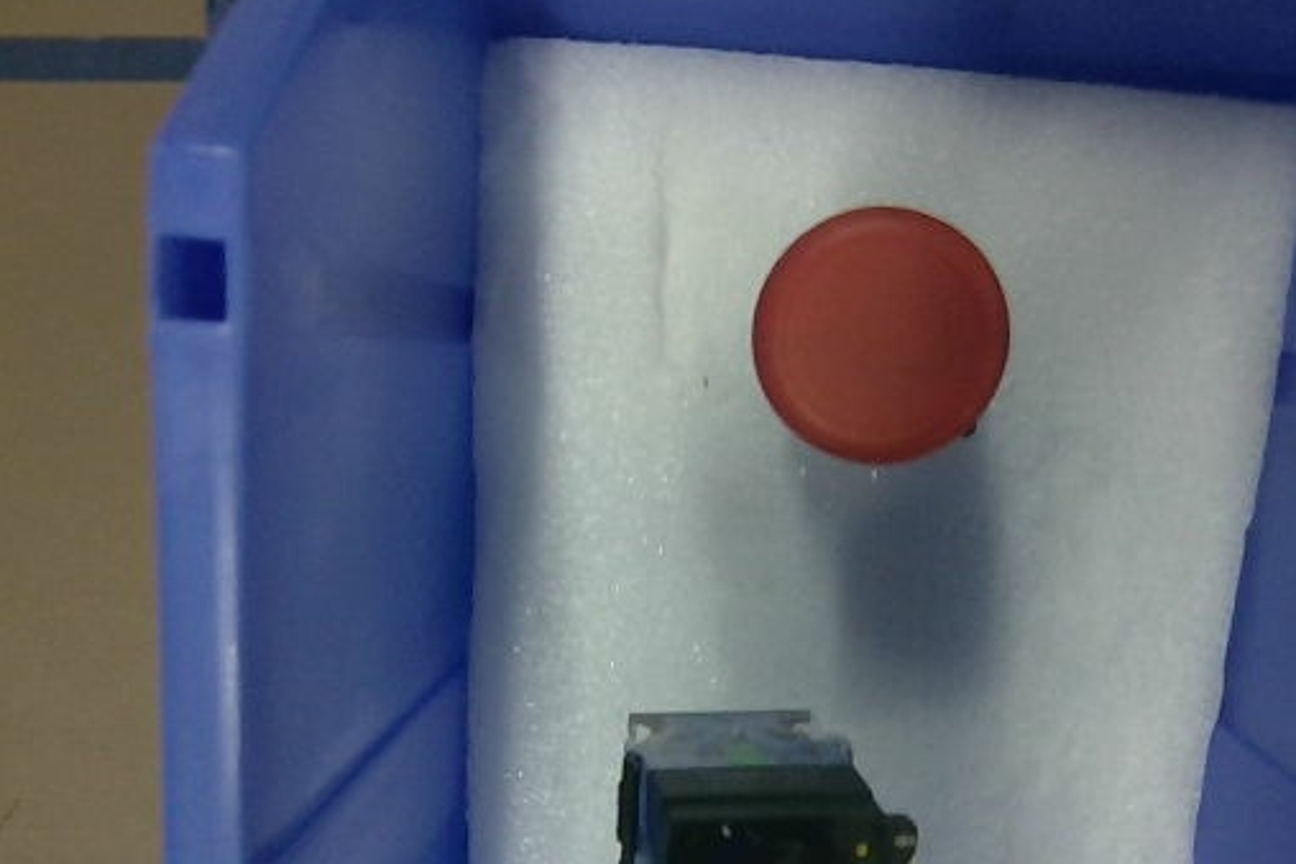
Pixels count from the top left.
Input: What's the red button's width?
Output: Roughly 40 millimeters
